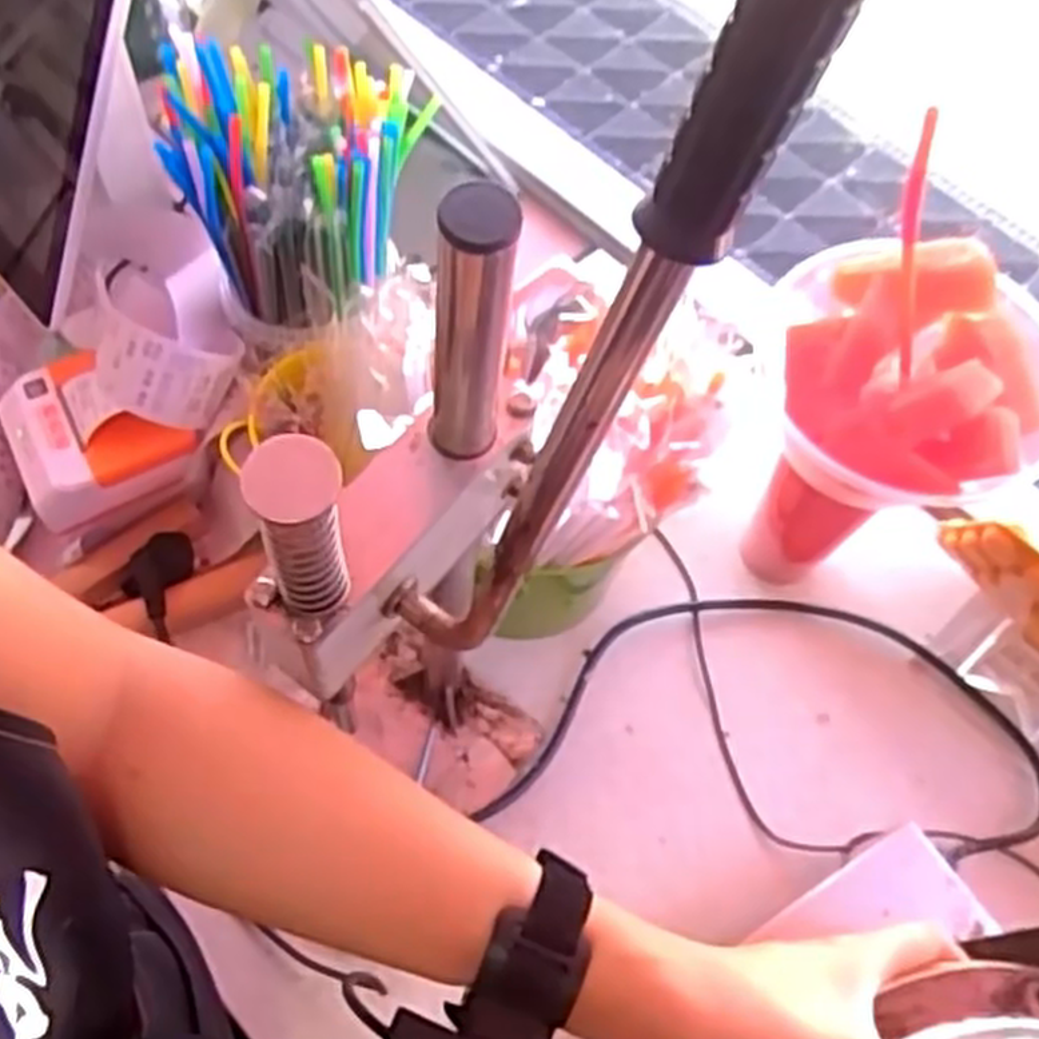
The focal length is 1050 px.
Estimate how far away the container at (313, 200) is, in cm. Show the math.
Opposite edges: (307, 42), (307, 328)
Physical size ≈ 17.8 cm
Apparent size = 328 - 42 = 286 px
Distance from the camera = focal length · physical size / apparent size = 1050 · 17.8 / 286 = 65.3 cm
